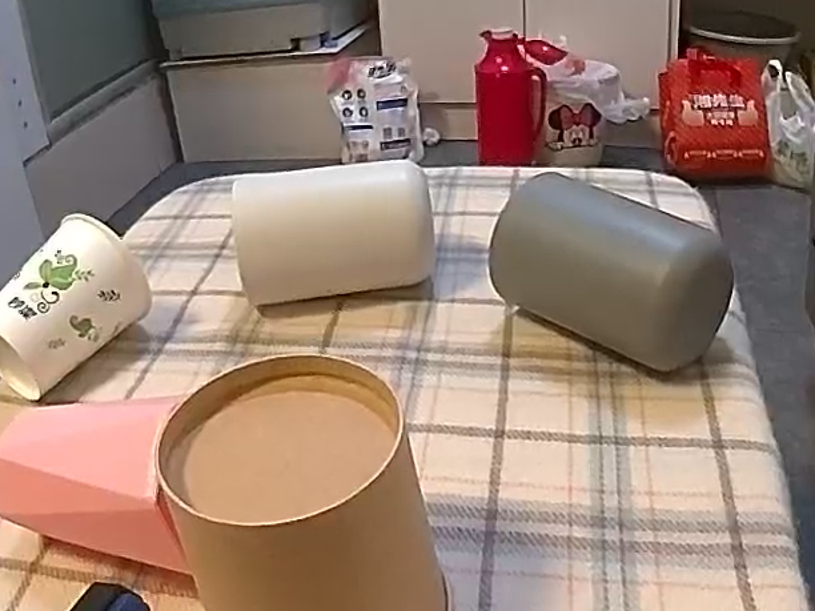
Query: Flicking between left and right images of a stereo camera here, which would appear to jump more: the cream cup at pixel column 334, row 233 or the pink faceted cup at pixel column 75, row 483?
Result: The pink faceted cup
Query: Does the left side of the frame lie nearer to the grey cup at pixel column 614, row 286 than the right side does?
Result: No
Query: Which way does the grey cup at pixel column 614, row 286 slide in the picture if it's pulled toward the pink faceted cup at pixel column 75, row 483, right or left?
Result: Left
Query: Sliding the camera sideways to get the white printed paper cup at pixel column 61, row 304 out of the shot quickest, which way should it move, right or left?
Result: Right
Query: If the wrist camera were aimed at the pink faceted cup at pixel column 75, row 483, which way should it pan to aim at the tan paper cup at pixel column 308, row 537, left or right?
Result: Right
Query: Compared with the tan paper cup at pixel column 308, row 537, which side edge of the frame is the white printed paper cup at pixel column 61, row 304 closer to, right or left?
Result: Left
